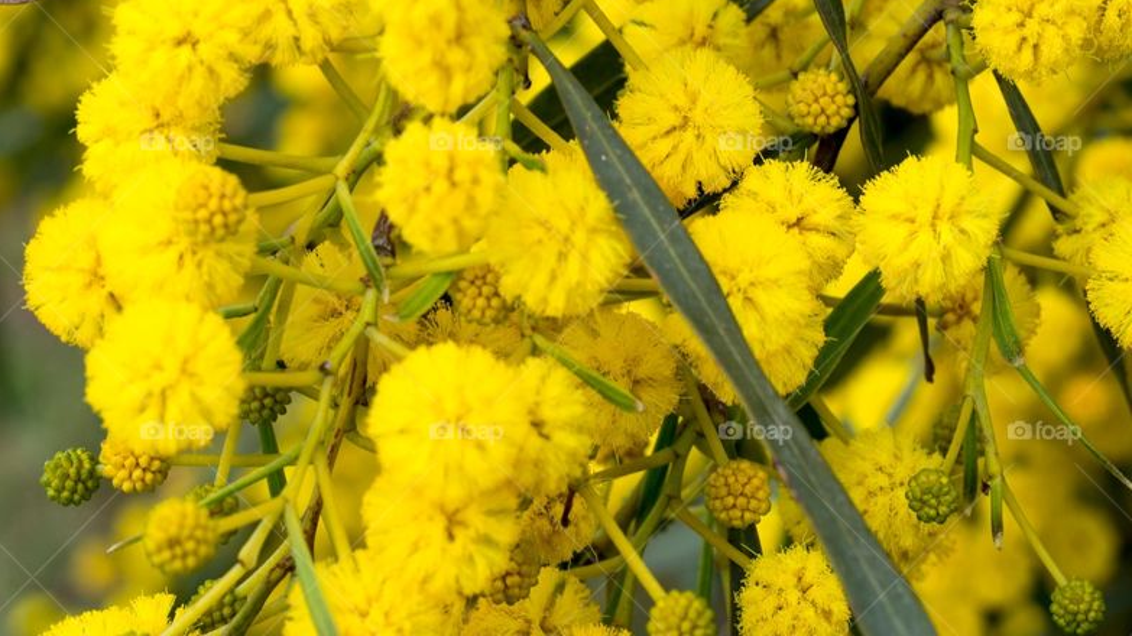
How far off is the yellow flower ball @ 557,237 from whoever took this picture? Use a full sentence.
From where the picture was taken, the yellow flower ball @ 557,237 is about 16.8cm away.

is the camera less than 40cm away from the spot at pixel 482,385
yep

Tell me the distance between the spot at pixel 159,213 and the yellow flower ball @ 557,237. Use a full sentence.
The spot at pixel 159,213 and the yellow flower ball @ 557,237 are 3.0cm apart.

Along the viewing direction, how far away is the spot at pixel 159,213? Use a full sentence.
Along the camera's viewing axis, the spot at pixel 159,213 is 16.9cm out.

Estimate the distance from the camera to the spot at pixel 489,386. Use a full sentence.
The spot at pixel 489,386 has a depth from the camera of 16.2cm.

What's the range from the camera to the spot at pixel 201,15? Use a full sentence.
The spot at pixel 201,15 has a depth from the camera of 17.9cm.

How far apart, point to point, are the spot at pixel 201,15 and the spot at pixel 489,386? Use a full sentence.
The 3D distance between the spot at pixel 201,15 and the spot at pixel 489,386 comes to 4.0cm.

